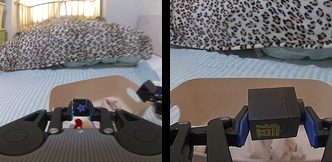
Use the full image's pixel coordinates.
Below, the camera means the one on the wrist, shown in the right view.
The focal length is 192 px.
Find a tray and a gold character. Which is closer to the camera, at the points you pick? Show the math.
Tray: pixel (218, 95), depth ≈ 37.8 cm
Gold character: pixel (268, 131), depth ≈ 12.3 cm
Compare the depths: 12.3 < 37.8
Closer: gold character
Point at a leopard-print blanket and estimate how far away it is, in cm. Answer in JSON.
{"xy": [304, 8], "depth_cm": 61.9}
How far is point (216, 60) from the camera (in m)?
0.733
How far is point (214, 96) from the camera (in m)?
0.379
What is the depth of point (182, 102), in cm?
34.9
